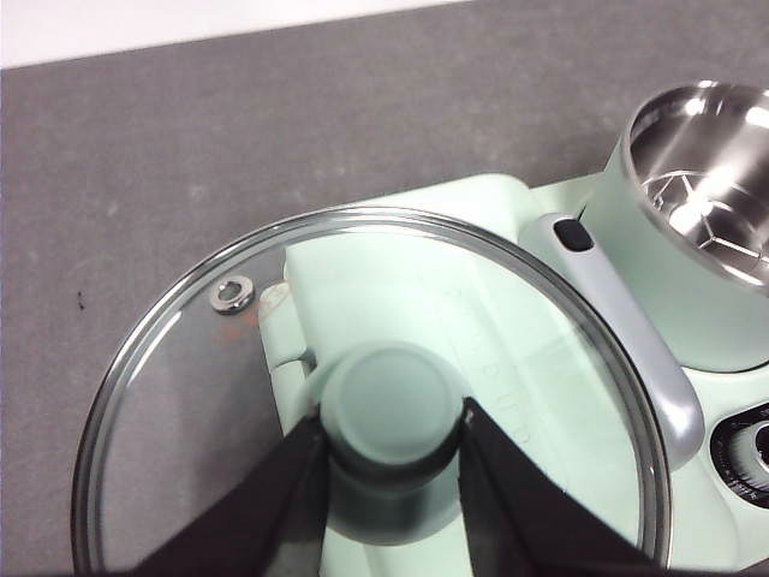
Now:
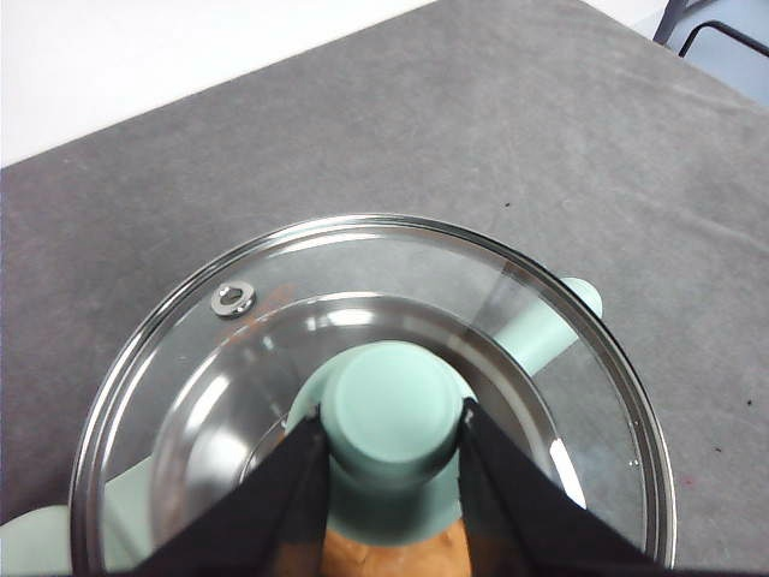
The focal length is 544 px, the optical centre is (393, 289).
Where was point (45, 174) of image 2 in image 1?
[445, 22]
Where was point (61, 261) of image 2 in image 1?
[455, 79]
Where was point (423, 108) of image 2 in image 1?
[749, 41]
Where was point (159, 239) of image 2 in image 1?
[523, 82]
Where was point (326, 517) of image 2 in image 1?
on the gripper
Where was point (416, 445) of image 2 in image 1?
moved
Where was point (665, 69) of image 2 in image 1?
out of view
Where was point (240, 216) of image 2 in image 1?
[585, 82]
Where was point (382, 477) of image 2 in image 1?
moved
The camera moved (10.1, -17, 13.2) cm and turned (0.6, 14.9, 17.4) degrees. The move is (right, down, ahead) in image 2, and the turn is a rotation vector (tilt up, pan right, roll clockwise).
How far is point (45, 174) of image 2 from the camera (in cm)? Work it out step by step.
Match in image 1: (445, 22)
Lens distortion: small
With the camera's turn undone = (445, 22) rotated by (-0.6, -14.9, -17.4) degrees = (221, 40)
Parallax in x = 221 - 45 = 176 px
Pixels from centre = 221 - 393 = -172 px
Depth = (focal length * move right - pixels from centre * move ahead) / parallax = (544 * 10.1 - (-172) * 13.2) / 176 = (5494.4 - (-2270.4)) / 176 = 7764.8 / 176 = 44.1 cm
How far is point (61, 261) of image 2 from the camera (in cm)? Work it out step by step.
Match in image 1: (455, 79)
Lens distortion: small
With the camera's turn undone = (455, 79) rotated by (-0.6, -14.9, -17.4) degrees = (249, 94)
Parallax in x = 249 - 61 = 188 px
Pixels from centre = 249 - 393 = -144 px
Depth = (focal length * move right - pixels from centre * move ahead) / parallax = (544 * 10.1 - (-144) * 13.2) / 188 = (5494.4 - (-1900.8)) / 188 = 7395.2 / 188 = 39.3 cm
